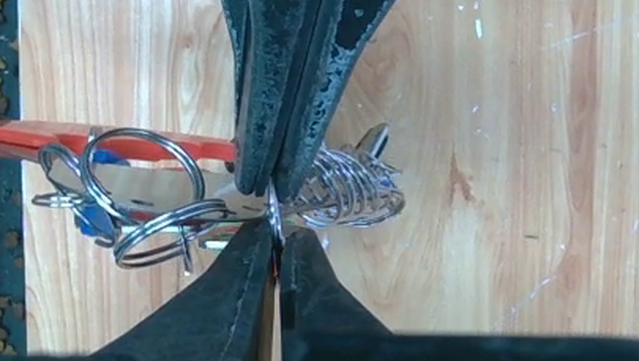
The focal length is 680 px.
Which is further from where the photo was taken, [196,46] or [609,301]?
[609,301]

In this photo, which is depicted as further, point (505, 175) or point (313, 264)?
point (505, 175)

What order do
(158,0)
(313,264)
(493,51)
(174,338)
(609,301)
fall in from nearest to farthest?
(174,338) → (313,264) → (158,0) → (493,51) → (609,301)

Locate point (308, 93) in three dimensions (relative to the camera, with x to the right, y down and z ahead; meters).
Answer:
(-0.002, -0.015, 0.116)

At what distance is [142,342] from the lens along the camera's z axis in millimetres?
84

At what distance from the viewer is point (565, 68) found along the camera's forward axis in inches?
13.03

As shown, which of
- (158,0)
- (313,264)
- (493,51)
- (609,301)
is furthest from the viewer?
(609,301)

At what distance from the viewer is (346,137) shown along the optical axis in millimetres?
319

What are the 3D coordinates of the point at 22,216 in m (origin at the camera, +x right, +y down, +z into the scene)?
(-0.136, 0.016, 0.307)

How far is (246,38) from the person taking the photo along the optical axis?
0.123 m

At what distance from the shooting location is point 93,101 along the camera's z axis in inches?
11.84

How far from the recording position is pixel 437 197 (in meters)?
0.329

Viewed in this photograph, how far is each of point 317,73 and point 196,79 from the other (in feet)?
0.665

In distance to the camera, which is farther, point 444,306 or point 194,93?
point 444,306

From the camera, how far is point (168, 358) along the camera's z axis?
77mm

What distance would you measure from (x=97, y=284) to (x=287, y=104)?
0.730ft

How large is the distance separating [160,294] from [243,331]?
0.237 m

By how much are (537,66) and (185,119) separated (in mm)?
171

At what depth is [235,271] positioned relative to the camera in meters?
0.114

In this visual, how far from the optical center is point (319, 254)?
0.399 feet

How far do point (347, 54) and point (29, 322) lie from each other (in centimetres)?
25.5

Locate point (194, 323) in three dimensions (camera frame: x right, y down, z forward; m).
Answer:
(-0.017, 0.019, 0.090)
